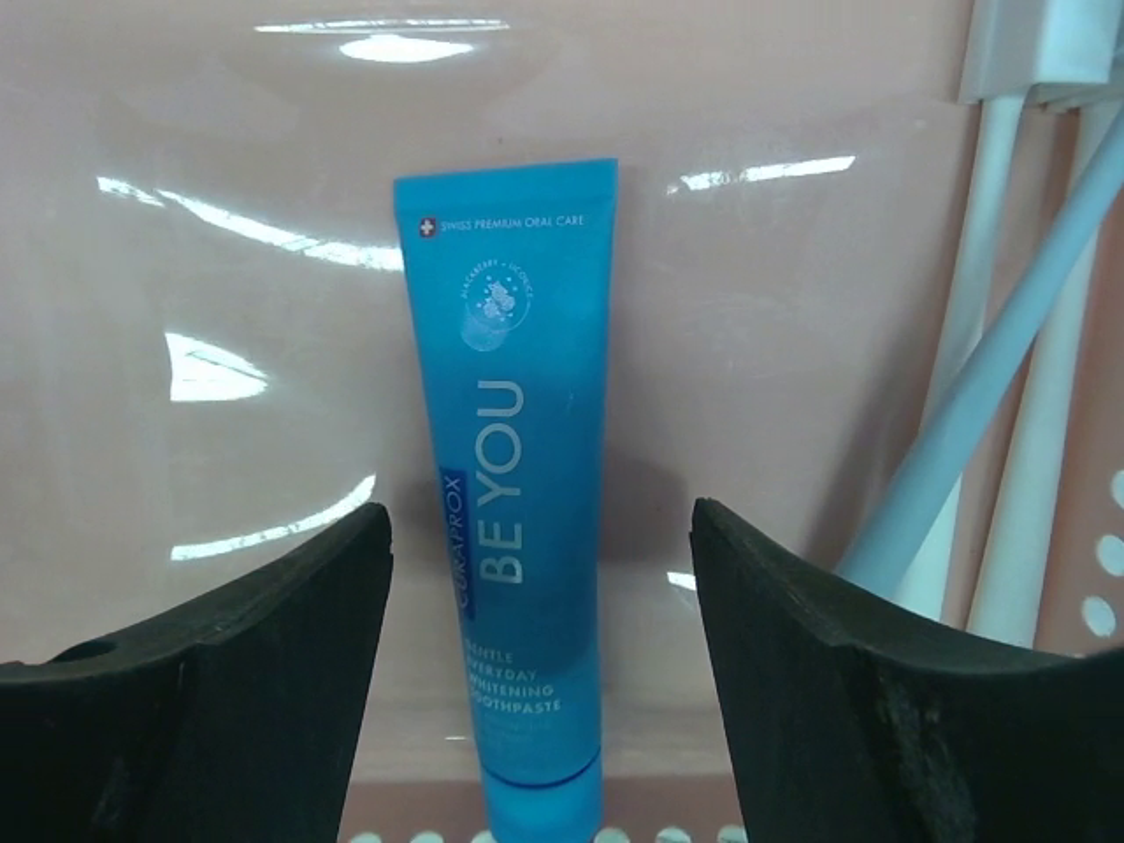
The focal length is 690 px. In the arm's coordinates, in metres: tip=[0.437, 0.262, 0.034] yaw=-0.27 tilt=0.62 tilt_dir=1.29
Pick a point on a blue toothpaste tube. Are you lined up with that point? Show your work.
Blue toothpaste tube: pixel (513, 476)
Spot straight below the gripper: (540, 516)
Error right in the picture ≈ -0.004 m
Error up in the picture ≈ 0.014 m
Picture right, in the arm's axes = (cos(yaw), sin(yaw)) = (cos(-0.27), sin(-0.27)) = (0.964, -0.267)
Picture up, in the arm's axes = (-sin(yaw), cos(yaw)) = (0.267, 0.964)
Move = error right × picture right + error up × picture up = -0.004 × (0.964, -0.267) + 0.014 × (0.267, 0.964) = (0.000, 0.015) m
New position = tip + move = (0.437, 0.262) + (0.000, 0.015) = (0.437, 0.277) m
Distance to move = √(0.000² + 0.015²) = 0.015 m
Lined up (within 0.02 m)? 0.015 < 0.02, so yes
